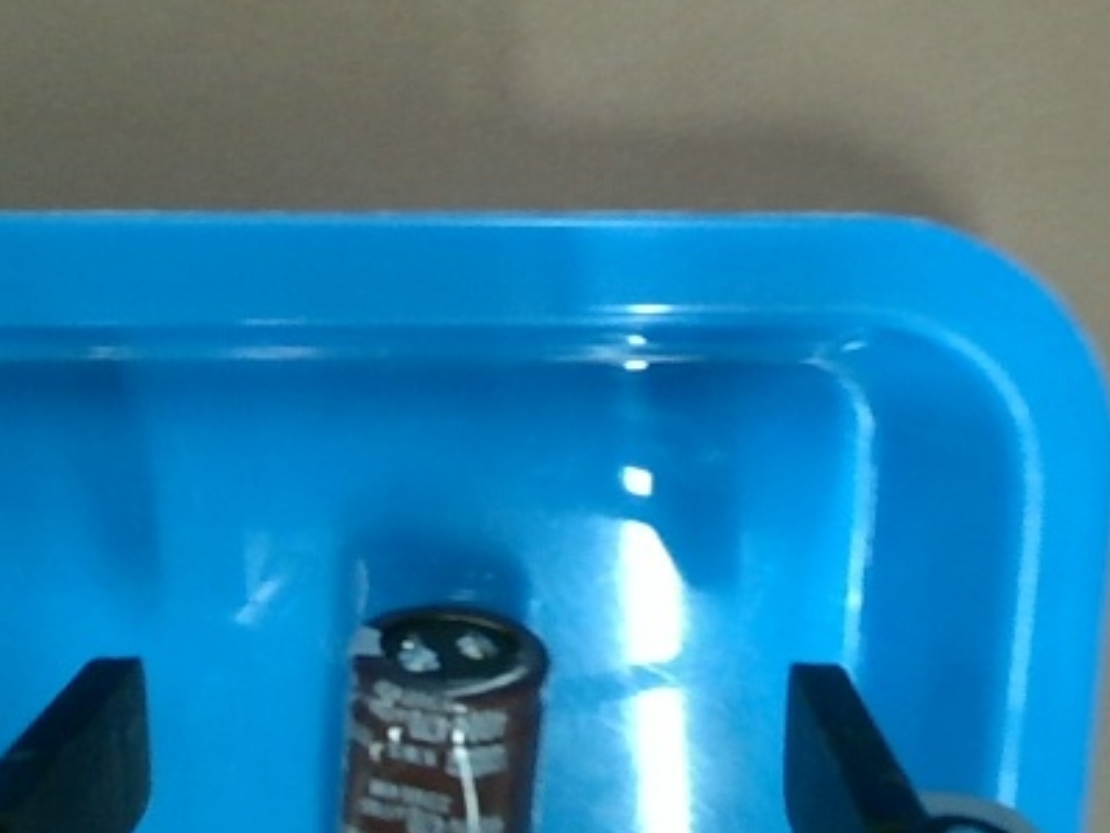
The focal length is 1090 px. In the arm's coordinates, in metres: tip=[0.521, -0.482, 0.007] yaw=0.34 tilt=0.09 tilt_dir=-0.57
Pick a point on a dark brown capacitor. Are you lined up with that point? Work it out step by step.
Dark brown capacitor: pixel (443, 784)
Where the gripper would land: (466, 726)
Gap right in the image: about -0.003 m
Gap up in the image: about -0.001 m
Image right, in the arm's axes = (cos(yaw), sin(yaw)) = (cos(0.34), sin(0.34)) = (0.943, 0.333)
Image up, in the arm's axes = (-sin(yaw), cos(yaw)) = (-0.333, 0.943)
Move = gap right * image right + gap up * image up = -0.003 * (0.943, 0.333) + (-0.001) * (-0.333, 0.943) = (-0.002, -0.002) m
Goal = tip + move = (0.521, -0.482) + (-0.002, -0.002) = (0.519, -0.484) m
Length of the move = sqrt((-0.002)^2 + (-0.002)^2) = 0.003 m
Lined up (within 0.02 m)? 0.003 < 0.02, so yes
